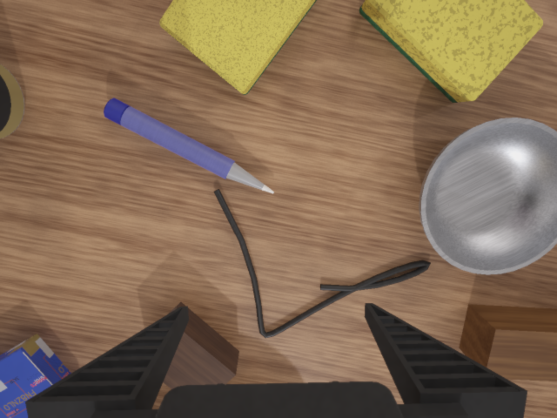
<question>what is distance of pixel (56, 371) to the camera
Tell me briefly.</question>
<answer>Approximately 0.275 meters.</answer>
<question>i need the depth for the block at (201, 356)
Answer in a sentence.</question>
<answer>That's 0.254 meters.</answer>
<question>Estimate the true distance between the bowl at (493, 197) and the block at (201, 356). Tell me briefly.</question>
<answer>Somewhere around 0.242 meters.</answer>
<question>What is the range offset of the box at (27, 374) behind the sponge at (455, 38)? Tell me briefly.</question>
<answer>0.056 meters farther.</answer>
<question>What's the distance to pixel (103, 325) from the camera position? Answer in a sentence.</question>
<answer>Pixel (103, 325) sits about 0.277 meters away.</answer>
